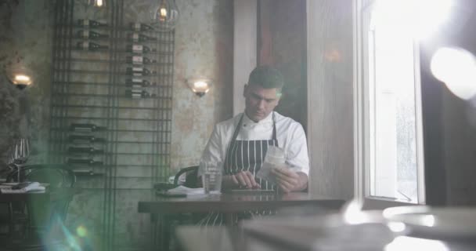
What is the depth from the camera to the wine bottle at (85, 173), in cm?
573.4
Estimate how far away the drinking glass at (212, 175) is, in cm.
233.4
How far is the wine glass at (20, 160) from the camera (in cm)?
294.5
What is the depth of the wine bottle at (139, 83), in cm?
601.2
